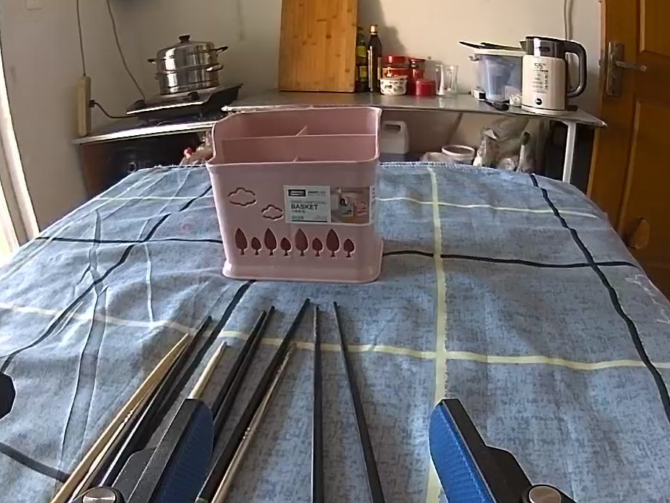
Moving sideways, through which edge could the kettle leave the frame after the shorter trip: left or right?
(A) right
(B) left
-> A
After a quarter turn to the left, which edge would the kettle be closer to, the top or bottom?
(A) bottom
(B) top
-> B
